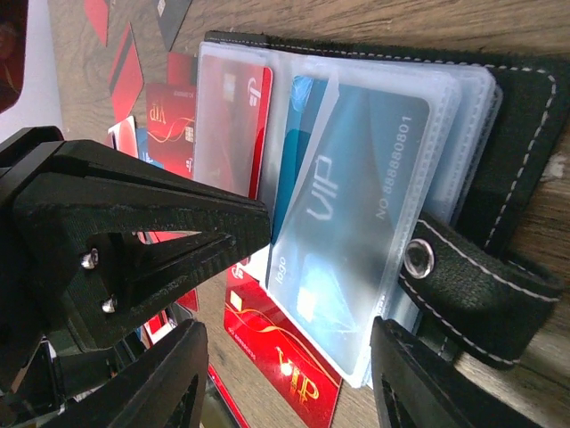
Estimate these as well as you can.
To center on the blue card at (356, 178), the arm must translate right.
The forward distance from the fingertips along the gripper's axis to the blue card at (356, 178) is 2.2 centimetres.
In the end effector frame, the vertical misalignment between the approach axis and the blue card at (356, 178) is 3.9 centimetres up.
